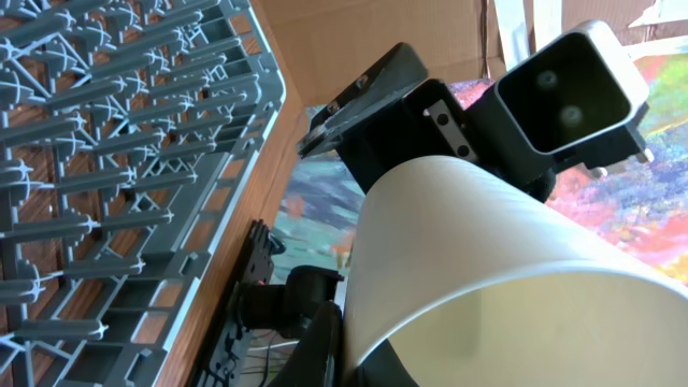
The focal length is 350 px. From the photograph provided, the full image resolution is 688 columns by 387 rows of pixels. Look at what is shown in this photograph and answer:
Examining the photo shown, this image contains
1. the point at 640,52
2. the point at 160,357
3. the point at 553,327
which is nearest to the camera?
the point at 553,327

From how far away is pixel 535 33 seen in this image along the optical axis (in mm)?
702

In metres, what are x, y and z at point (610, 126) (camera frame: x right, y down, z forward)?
(0.108, -0.028, 0.141)

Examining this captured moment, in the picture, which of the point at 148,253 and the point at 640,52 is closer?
the point at 148,253

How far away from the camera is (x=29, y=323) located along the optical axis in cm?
26.2

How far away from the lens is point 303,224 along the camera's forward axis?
123.4 cm

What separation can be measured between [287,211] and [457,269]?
3.789 feet

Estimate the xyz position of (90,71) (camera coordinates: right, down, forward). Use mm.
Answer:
(-245, -119, 334)

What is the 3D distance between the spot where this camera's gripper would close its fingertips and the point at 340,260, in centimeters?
126.8

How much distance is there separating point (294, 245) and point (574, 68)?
1.233 m

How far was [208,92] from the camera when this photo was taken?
0.518 m

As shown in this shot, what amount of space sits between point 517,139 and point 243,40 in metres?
0.459

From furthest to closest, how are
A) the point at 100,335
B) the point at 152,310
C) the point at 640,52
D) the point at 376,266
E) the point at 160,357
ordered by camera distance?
1. the point at 640,52
2. the point at 152,310
3. the point at 160,357
4. the point at 100,335
5. the point at 376,266

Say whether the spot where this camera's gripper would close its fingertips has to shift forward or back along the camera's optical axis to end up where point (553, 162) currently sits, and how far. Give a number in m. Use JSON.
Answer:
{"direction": "forward", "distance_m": 0.068}

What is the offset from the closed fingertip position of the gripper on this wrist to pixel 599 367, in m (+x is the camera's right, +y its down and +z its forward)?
(0.076, 0.017, 0.006)

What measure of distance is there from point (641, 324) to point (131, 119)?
429mm

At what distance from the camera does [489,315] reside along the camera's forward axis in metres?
0.128

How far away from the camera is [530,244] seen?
0.226 ft

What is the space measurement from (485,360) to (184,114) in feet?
1.556

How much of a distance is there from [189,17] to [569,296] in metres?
0.445

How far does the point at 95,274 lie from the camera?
0.290 m

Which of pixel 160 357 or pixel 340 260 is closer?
pixel 160 357

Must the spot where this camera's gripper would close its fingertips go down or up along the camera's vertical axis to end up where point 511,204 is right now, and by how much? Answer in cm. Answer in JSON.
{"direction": "up", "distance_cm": 3.1}

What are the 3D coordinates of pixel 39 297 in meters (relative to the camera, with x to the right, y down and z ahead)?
(-0.252, 0.085, 0.285)

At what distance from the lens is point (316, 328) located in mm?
76

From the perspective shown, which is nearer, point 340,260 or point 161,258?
point 161,258

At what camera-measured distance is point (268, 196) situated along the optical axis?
673mm
